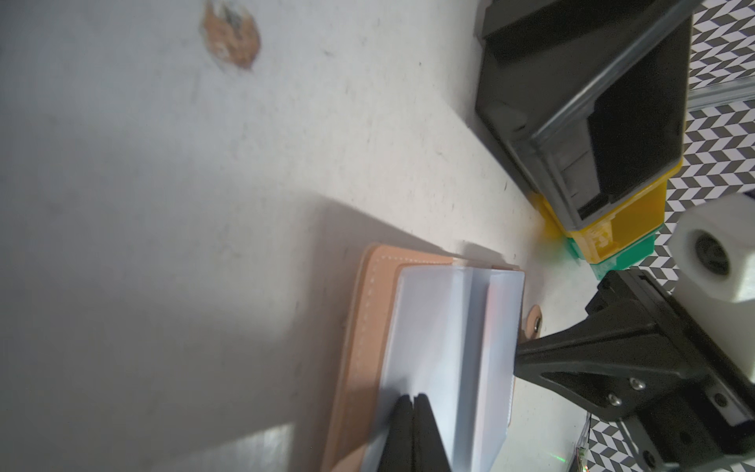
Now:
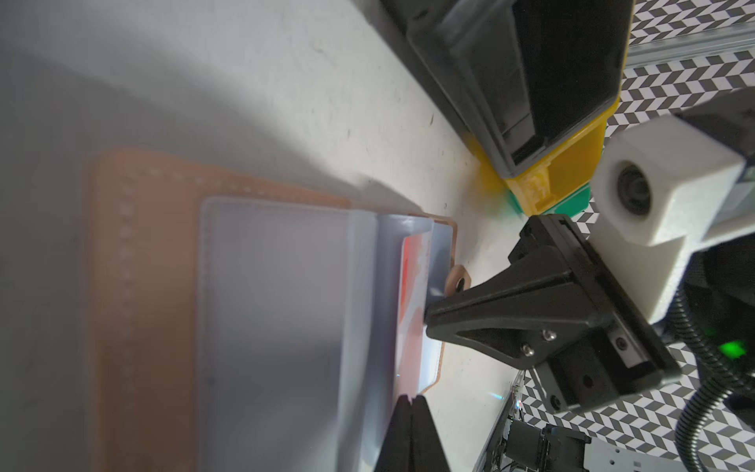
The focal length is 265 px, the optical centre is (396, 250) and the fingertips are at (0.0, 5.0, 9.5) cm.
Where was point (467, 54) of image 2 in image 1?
[551, 148]
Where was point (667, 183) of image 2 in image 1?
[741, 251]
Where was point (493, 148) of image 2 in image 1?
[562, 208]
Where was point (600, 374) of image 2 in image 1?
[698, 430]
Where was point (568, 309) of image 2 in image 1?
[656, 359]
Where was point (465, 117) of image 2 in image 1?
[540, 186]
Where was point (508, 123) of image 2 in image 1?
[576, 187]
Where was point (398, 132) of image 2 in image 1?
[483, 200]
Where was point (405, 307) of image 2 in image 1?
[491, 344]
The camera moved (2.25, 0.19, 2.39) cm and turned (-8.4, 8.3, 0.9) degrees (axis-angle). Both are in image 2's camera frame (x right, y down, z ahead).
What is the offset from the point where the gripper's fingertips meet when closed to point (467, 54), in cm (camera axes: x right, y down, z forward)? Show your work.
In image 1: (551, 148)
Lens distortion: small
Without the rotation = (551, 148) rotated by (8.4, -8.3, -0.9) degrees = (510, 108)
Disparity in y = 108 − 54 = 54 px
Pixels from centre = 108 − 250 = -142 px
Depth = (focal length × move down − pixels from centre × move ahead) / disparity = (265 × 0.19 − (-142) × 2.39) / 54 = (50.35 − (-339.38)) / 54 = 389.73 / 54 = 7.2 cm
Right of the camera ≈ 1.9 cm
Down from the camera ≈ -5.0 cm
Offset = (right, down, depth) − fingertips = (1.9, -5.0, 7.2) − (0.0, 5.0, 9.5) = (1.9, -10.0, -2.3) cm
Between the fingers? no
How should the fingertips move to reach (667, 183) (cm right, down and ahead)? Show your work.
In image 1: (741, 251)
Lens distortion: small, but non-square pixels can throw off triangulation
Depth by eye ≈ 8.8 cm
Right of the camera = (x − centre x) × depth / focal length = (667 − 396) × 8.8 / 265 = 9.0 cm
Down from the camera = (y − centre y) × depth / focal length = (183 − 250) × 8.8 / 265 = -2.2 cm
Offset = (right, down, depth) − fingertips = (9.0, -2.2, 8.8) − (0.0, 5.0, 9.5) = (9.0, -7.2, -0.7) cm
Between the fingers? no
